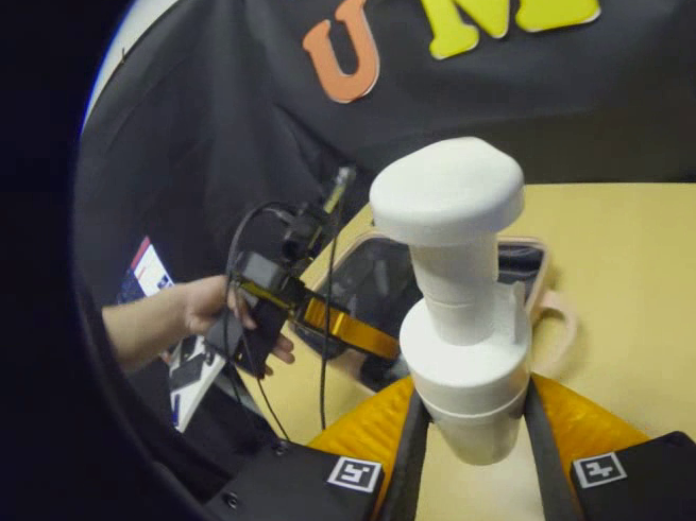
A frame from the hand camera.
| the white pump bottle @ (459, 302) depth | 82mm |
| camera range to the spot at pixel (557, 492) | 57mm |
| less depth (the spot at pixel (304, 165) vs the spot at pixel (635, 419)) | the spot at pixel (635, 419) |
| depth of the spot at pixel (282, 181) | 902mm |
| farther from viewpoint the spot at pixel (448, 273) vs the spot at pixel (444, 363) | the spot at pixel (444, 363) |
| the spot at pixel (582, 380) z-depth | 339mm |
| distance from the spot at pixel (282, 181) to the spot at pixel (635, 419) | 926mm |
